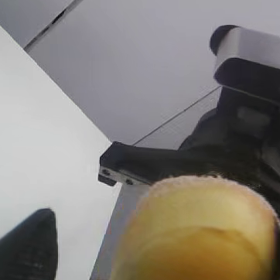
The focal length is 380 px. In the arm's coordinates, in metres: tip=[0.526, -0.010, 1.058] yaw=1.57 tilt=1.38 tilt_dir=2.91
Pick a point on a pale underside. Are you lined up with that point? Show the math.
Pale underside: at (196, 259)
Where the gripper would land if lowered vertically: (168, 235)
Error right in the image ≈ -0.002 m
Error up in the image ≈ -0.015 m
Image right, in the arm's axes = (cos(yaw), sin(yaw)) = (cos(1.57), sin(1.57)) = (0.001, 1.000)
Image up, in the arm's axes = (-sin(yaw), cos(yaw)) = (-1.000, 0.001)
Move = error right × image right + error up × image up = -0.002 × (0.001, 1.000) + (-0.015) × (-1.000, 0.001) = (0.015, -0.002) m
Target = tip + move = (0.526, -0.010) + (0.015, -0.002) = (0.541, -0.012) m
Distance to move = √(0.015² + (-0.002)²) = 0.015 m
Lined up (within 0.02 m)? 0.015 < 0.02, so yes
